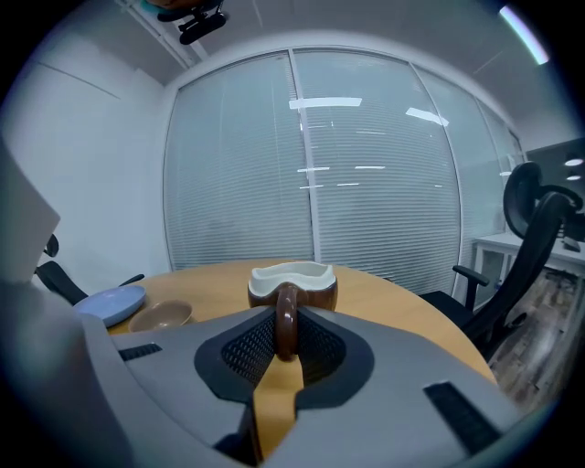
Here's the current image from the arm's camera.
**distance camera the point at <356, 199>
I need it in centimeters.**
66.2 centimeters.

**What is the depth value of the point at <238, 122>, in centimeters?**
69.9 centimeters.

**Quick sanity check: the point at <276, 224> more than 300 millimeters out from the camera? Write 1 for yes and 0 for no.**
1

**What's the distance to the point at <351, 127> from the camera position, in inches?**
24.5 inches.

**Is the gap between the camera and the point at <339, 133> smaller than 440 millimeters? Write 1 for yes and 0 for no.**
0

